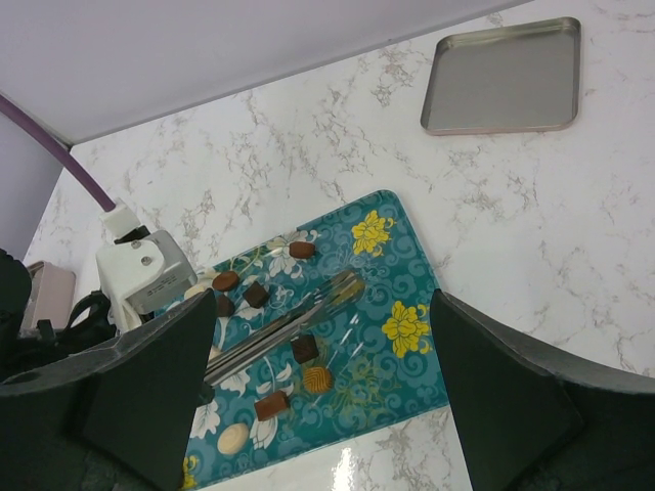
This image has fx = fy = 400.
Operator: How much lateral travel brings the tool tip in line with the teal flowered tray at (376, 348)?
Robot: Estimate: 0.057 meters right.
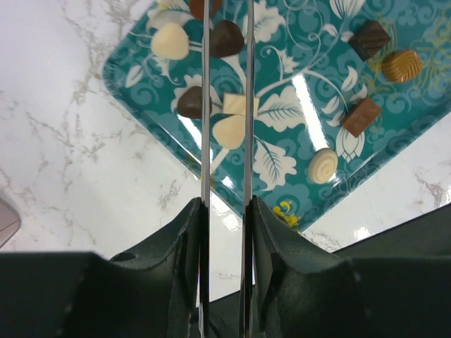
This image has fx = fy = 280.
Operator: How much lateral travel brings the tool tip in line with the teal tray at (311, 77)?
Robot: Estimate: 0.082 meters right.
